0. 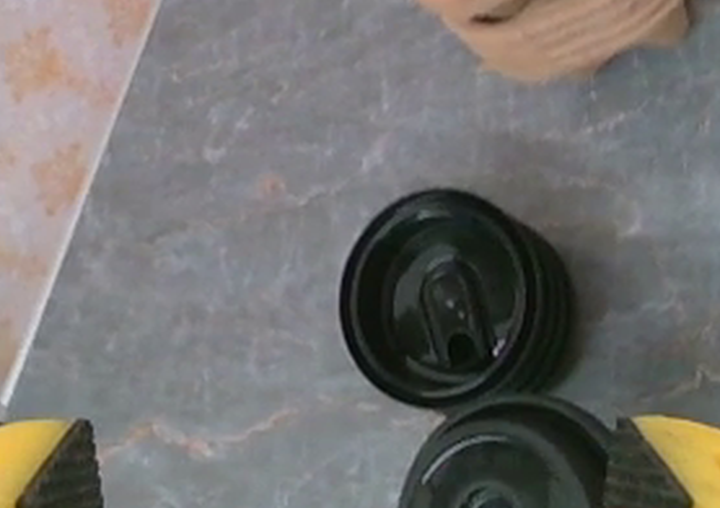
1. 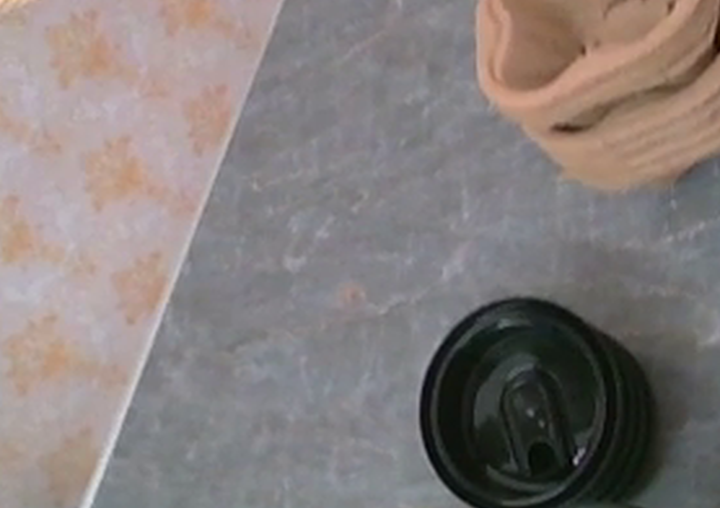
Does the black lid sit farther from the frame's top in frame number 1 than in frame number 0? yes
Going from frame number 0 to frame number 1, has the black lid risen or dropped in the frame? dropped
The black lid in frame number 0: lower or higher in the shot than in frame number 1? higher
